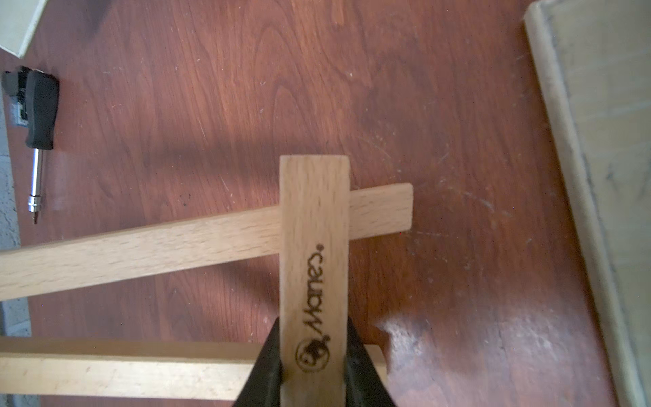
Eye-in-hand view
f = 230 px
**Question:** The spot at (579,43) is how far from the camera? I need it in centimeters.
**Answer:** It's 8.5 cm away.

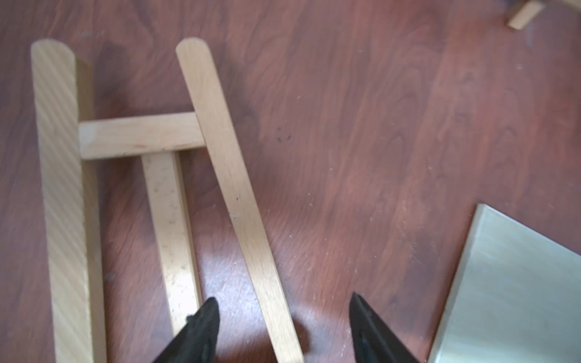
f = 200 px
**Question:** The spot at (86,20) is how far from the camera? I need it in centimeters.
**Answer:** It's 13.6 cm away.

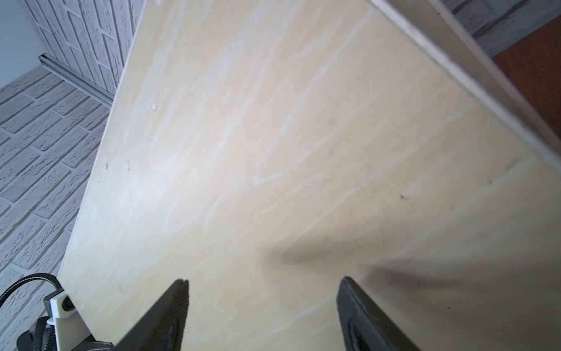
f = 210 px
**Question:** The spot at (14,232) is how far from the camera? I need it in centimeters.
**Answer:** It's 55.6 cm away.

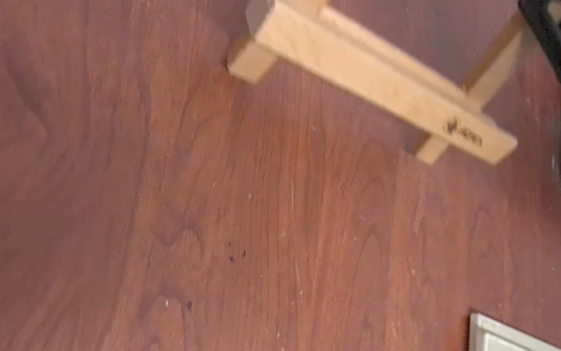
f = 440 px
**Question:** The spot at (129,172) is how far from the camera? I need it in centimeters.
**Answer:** It's 21.1 cm away.

